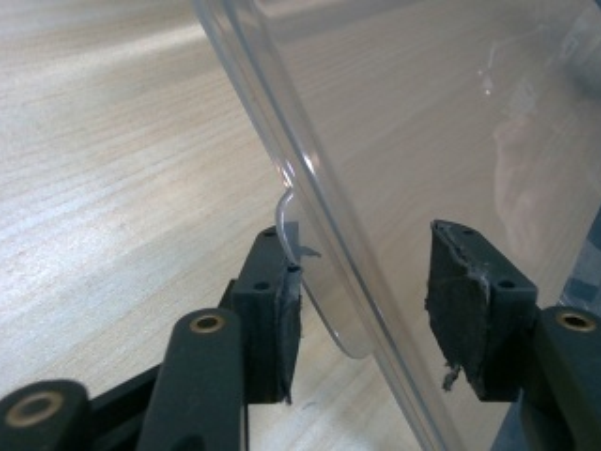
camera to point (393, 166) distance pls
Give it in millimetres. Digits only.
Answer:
167
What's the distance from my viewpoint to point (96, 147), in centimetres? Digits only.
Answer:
11.9
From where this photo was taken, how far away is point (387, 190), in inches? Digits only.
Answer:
6.3
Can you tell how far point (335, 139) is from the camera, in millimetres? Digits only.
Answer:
154
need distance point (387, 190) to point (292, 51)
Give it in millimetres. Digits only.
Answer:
67
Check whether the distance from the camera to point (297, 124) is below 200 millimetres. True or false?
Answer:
true
